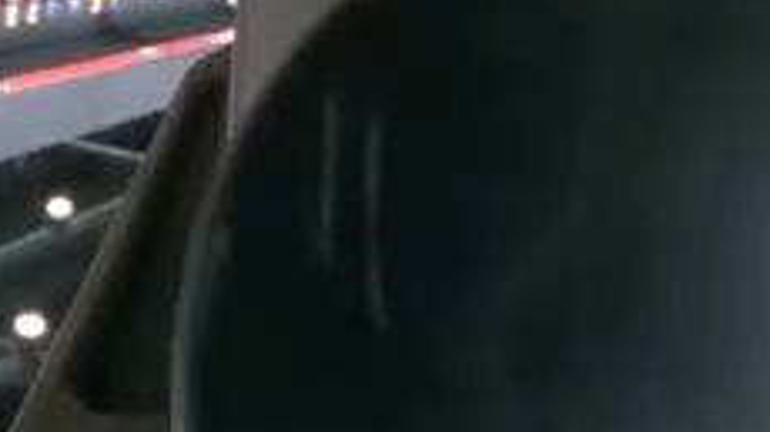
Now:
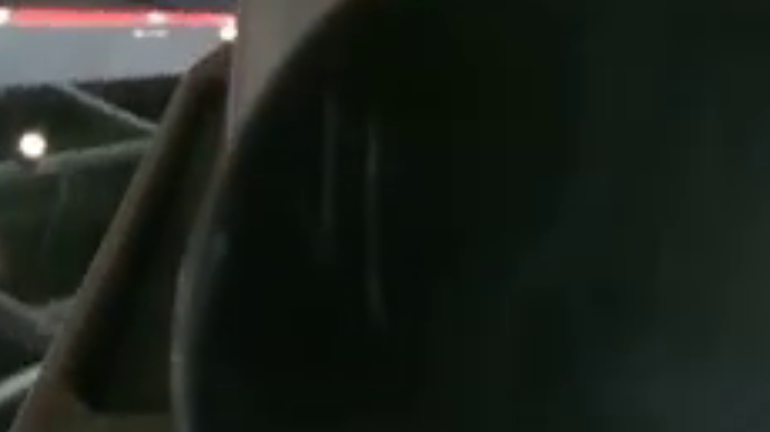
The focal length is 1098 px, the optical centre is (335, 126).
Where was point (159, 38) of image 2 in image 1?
[154, 72]
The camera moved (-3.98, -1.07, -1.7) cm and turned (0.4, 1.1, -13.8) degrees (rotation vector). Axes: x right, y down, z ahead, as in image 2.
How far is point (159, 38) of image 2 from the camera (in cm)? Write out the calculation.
Same point in image 1: (154, 72)
Lens distortion: small
With the camera's turn undone = (154, 72) rotated by (-0.4, -1.1, 13.8) degrees = (150, 35)
Disparity in x = 150 − 159 = -9 px, too small to triangulate
Depth ≈ 442.3 cm
